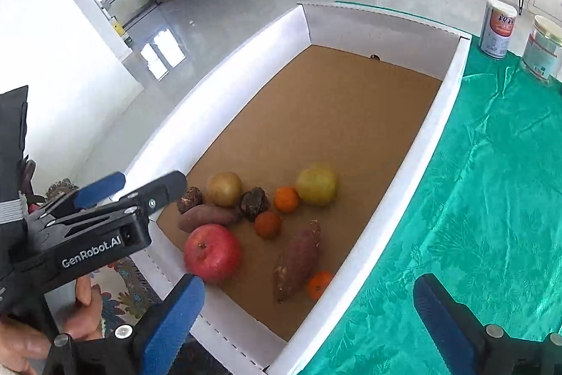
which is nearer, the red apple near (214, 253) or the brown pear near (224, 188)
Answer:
the red apple
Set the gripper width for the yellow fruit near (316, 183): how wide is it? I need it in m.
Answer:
0.048 m
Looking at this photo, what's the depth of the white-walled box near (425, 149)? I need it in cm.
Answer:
19.9 cm
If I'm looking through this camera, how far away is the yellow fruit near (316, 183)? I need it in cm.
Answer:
27.6 cm
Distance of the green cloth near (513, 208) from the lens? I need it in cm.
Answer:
24.6 cm
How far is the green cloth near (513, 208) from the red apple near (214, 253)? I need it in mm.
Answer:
353 mm
